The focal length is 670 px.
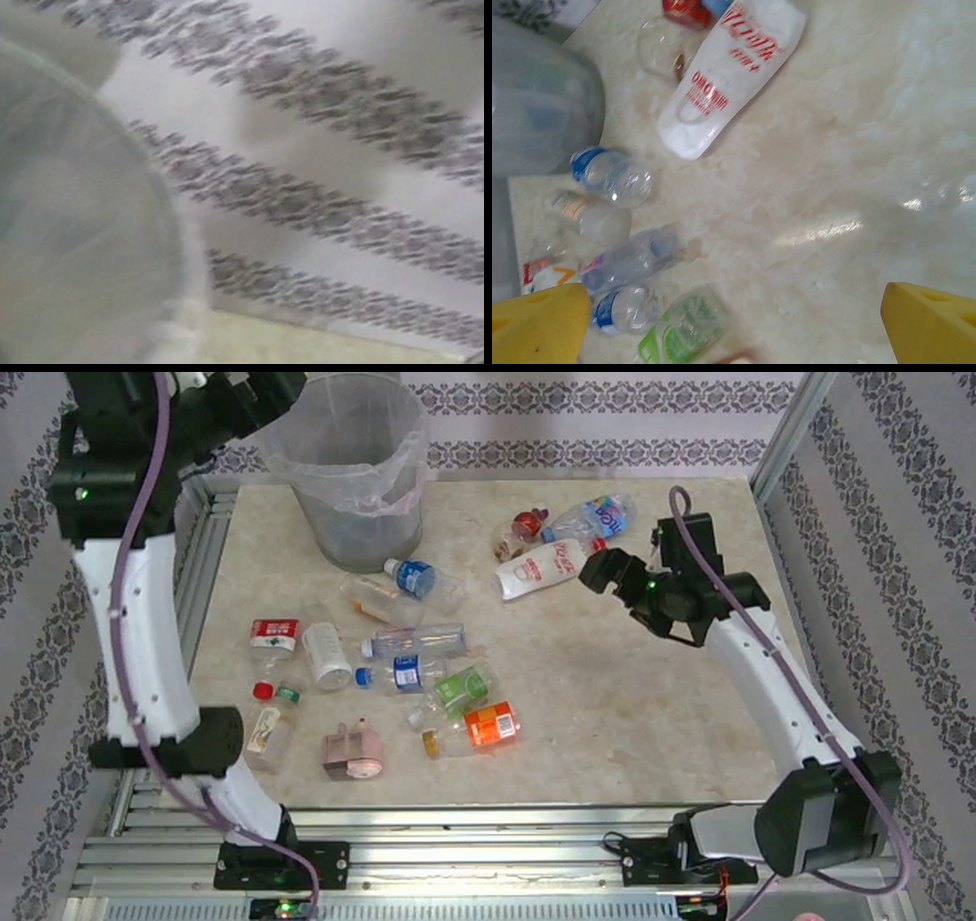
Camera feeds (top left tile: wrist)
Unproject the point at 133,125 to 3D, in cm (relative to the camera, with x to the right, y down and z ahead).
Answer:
(-8.7, -4.6, 54.7)

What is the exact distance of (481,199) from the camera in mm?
694

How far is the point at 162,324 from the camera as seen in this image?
0.373 m

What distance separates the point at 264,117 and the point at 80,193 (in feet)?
0.534

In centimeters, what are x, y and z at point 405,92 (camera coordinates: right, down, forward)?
(13.7, -7.4, 55.8)

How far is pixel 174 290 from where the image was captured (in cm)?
39.6

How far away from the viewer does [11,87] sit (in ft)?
1.526

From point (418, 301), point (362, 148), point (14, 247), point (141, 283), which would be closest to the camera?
point (141, 283)

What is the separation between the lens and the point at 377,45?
0.514 m

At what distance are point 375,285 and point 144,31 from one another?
18.38 inches

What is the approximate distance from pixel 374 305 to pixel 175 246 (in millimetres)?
483

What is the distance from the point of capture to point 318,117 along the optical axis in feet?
1.869

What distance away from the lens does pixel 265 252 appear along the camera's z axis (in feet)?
2.356

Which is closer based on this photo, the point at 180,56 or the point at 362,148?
the point at 180,56

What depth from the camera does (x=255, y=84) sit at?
530 mm

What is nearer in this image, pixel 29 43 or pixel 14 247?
pixel 29 43

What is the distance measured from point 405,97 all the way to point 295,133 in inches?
3.85

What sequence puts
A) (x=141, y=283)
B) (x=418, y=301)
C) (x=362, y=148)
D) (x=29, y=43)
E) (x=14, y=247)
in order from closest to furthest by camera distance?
(x=141, y=283)
(x=29, y=43)
(x=14, y=247)
(x=362, y=148)
(x=418, y=301)

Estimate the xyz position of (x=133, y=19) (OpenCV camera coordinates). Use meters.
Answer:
(-0.074, -0.111, 0.467)

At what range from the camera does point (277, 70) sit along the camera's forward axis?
0.522m

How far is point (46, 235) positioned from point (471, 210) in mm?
437

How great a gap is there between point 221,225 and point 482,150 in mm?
264

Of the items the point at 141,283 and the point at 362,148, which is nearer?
the point at 141,283
